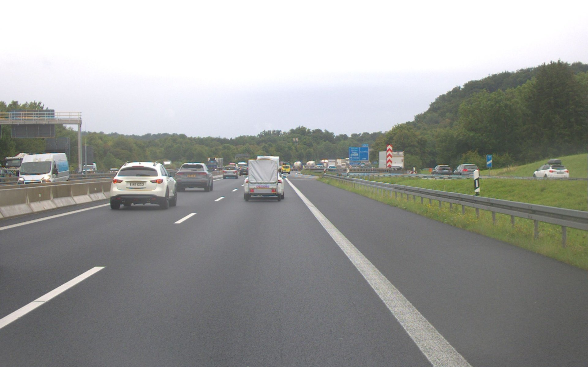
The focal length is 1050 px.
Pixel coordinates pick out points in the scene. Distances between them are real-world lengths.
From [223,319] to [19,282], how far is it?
4.31 m

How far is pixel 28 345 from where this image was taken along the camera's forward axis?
8.82 m

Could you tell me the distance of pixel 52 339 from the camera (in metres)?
9.19

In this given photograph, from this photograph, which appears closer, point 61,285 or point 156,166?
point 61,285

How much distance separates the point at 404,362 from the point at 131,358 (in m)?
2.15

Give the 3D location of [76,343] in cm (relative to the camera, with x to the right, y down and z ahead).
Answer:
(-183, 138, 889)

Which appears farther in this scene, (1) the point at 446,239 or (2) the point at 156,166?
(2) the point at 156,166

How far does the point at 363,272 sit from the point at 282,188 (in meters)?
29.3

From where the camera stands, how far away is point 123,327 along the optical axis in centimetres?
992

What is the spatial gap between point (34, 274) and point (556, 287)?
6979 mm

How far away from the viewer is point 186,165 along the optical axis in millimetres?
60567

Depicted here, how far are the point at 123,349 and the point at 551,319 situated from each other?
4.41m

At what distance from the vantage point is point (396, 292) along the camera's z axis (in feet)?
41.4

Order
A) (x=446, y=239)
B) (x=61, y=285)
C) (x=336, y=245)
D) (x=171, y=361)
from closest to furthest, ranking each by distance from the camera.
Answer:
(x=171, y=361) < (x=61, y=285) < (x=336, y=245) < (x=446, y=239)

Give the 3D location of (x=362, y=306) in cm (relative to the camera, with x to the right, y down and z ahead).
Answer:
(76, 136, 1131)

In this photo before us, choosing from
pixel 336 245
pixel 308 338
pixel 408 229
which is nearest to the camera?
pixel 308 338

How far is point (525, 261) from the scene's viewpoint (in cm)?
1676

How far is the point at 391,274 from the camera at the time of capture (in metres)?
14.7

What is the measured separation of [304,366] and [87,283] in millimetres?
6037

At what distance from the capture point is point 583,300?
1189 centimetres

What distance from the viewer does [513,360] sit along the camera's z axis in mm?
8295

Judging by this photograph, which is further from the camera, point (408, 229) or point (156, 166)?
point (156, 166)

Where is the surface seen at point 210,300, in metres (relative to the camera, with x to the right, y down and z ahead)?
(-0.93, 1.37, 11.97)
